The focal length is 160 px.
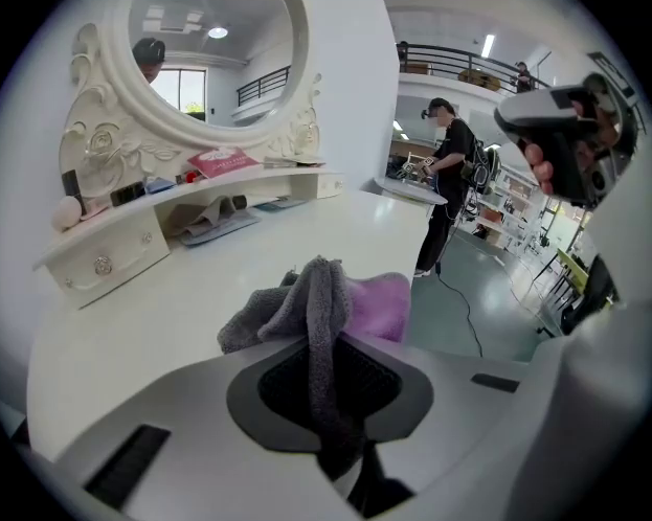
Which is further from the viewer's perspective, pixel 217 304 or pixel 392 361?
pixel 217 304

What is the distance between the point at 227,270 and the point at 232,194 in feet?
0.800

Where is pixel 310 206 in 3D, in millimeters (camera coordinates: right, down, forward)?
(-39, -136, 384)

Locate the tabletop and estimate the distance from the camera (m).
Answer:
(180, 306), 0.122 m

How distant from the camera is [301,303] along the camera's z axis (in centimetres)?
10.4

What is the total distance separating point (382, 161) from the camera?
4.277 feet

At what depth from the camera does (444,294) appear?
4.452 feet

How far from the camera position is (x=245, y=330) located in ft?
0.351

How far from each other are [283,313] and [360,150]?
105.6 cm

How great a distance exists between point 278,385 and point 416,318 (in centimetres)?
137.3

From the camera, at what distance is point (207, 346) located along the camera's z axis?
0.100 meters

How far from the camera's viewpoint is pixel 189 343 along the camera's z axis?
0.097 metres

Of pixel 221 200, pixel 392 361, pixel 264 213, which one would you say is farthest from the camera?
pixel 264 213

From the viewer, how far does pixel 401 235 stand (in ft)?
0.999

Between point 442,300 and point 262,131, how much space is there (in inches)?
68.85

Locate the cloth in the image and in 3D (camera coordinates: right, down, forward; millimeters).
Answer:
(317, 306), at (-5, 29, 99)

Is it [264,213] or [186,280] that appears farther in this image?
[264,213]

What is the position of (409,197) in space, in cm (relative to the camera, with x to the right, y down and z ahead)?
(53.5, -40.4, 90.3)

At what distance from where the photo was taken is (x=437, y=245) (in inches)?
52.10
